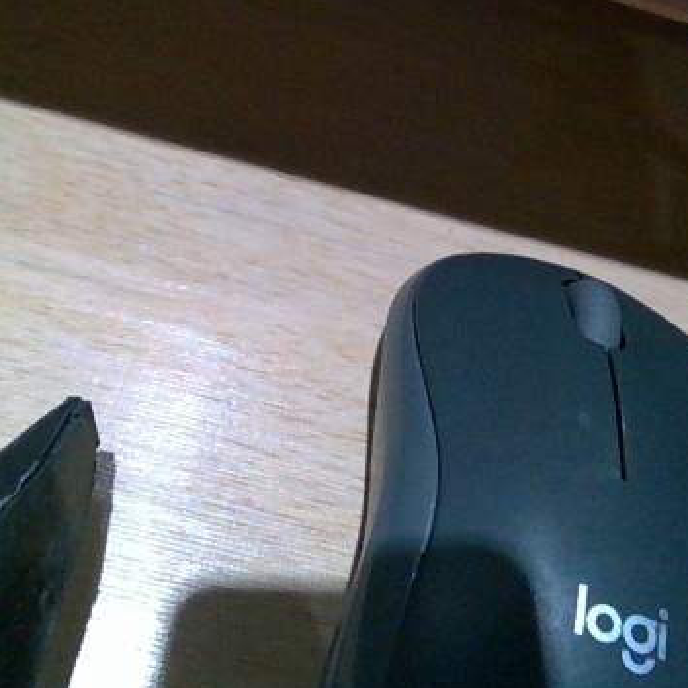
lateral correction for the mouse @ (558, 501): 1.8 cm right
